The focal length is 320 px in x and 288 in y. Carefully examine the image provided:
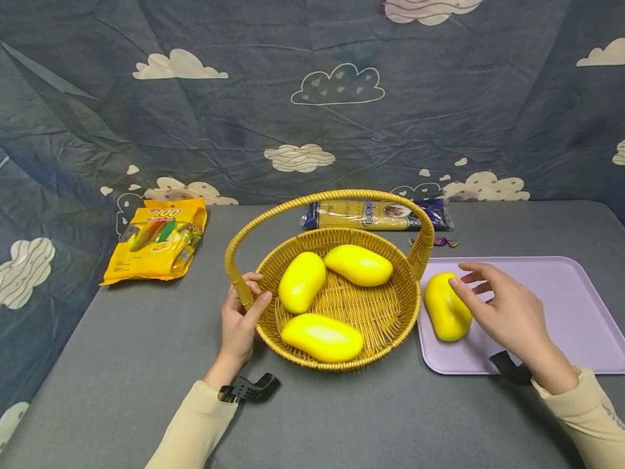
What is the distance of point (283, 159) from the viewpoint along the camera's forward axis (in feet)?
1.916

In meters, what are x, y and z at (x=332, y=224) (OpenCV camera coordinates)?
(0.040, -0.022, 0.624)

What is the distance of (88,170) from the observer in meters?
0.604

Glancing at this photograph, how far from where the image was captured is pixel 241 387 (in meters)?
0.426

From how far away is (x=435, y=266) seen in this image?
0.550 m

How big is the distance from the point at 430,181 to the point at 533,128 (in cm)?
19.4

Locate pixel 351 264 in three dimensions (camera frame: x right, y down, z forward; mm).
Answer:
(65, 56, 513)

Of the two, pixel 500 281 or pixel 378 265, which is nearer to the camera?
pixel 500 281

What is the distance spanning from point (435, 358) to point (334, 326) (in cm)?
16.0

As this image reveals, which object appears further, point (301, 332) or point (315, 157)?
point (315, 157)

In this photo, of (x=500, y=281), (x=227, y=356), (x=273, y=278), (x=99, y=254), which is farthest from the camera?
(x=99, y=254)

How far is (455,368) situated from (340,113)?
456 millimetres

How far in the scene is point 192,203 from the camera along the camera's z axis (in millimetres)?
672

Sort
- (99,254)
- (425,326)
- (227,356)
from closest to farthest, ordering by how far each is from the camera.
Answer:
1. (227,356)
2. (425,326)
3. (99,254)

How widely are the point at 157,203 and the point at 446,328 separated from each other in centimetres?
60.1

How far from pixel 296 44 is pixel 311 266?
35.1 cm

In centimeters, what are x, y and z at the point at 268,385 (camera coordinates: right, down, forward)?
(-5.8, 22.6, 43.2)

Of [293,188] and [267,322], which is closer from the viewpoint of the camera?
[267,322]

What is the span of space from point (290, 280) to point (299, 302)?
0.136 ft

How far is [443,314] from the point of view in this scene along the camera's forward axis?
449 mm

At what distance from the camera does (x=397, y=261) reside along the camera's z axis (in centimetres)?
50.0

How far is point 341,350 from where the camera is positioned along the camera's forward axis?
1.416 feet

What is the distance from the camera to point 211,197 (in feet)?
2.291
